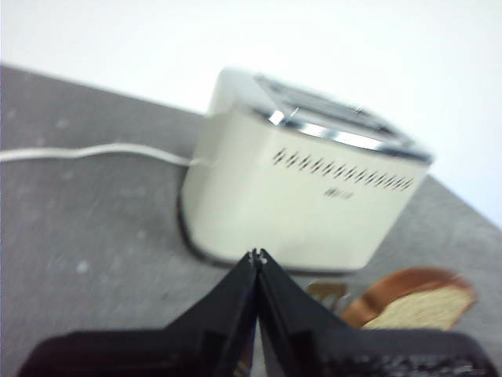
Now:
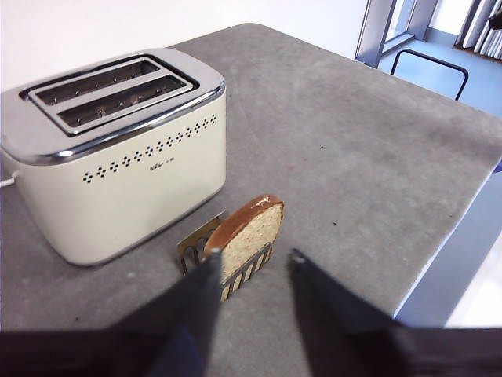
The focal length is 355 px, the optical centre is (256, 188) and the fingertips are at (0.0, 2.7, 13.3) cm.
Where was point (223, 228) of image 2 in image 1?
[398, 279]
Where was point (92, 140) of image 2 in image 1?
[304, 127]
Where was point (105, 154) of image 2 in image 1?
[306, 146]
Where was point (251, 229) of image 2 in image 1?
[432, 302]
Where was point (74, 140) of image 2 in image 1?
[290, 118]
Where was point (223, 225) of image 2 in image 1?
[396, 276]
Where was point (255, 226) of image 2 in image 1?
[440, 302]
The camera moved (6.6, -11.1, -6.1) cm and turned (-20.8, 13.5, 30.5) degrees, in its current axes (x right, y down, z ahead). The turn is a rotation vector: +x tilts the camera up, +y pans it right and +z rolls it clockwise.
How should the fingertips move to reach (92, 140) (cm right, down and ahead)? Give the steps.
Same point in image 1: (304, 127)
Lens distortion: small
With the camera's turn undone = (304, 127) rotated by (20.8, -13.5, -30.5) degrees = (142, -12)
Disparity in y = -12 - 140 = -152 px
Pixels from centre = -12 - 188 = -200 px
Depth = (focal length * move down - pixels from centre * move ahead) / disparity = (355 * (-11.1) - (-200) * (-6.1)) / (-152) = (-3940.5 - 1220) / (-152) = -5160.5 / (-152) = 34.0 cm
Right of the camera: about -15.5 cm
Down from the camera: about -4.5 cm
Offset = (right, down, depth) - fingertips = (-15.5, -4.5, 34.0) - (0.0, 2.7, 13.3) = (-15.5, -7.2, 20.7) cm
If I closed now, would that point be between the fingertips? no
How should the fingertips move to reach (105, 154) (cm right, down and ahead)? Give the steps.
Same point in image 1: (306, 146)
Lens distortion: small
With the camera's turn undone = (306, 146) rotated by (20.8, -13.5, -30.5) degrees = (157, 9)
Disparity in y = 9 - 154 = -145 px
Pixels from centre = 9 - 188 = -179 px
Depth = (focal length * move down - pixels from centre * move ahead) / disparity = (355 * (-11.1) - (-179) * (-6.1)) / (-145) = (-3940.5 - 1091.9) / (-145) = -5032.4 / (-145) = 34.7 cm
Right of the camera = (x - centre x) * depth / focal length = (105 - 256) * 34.7 / 355 = -14.8 cm
Down from the camera = (y - centre y) * depth / focal length = (154 - 188) * 34.7 / 355 = -3.3 cm
Offset = (right, down, depth) - fingertips = (-14.8, -3.3, 34.7) - (0.0, 2.7, 13.3) = (-14.8, -6.0, 21.4) cm
If I closed now, would that point be between the fingertips? no
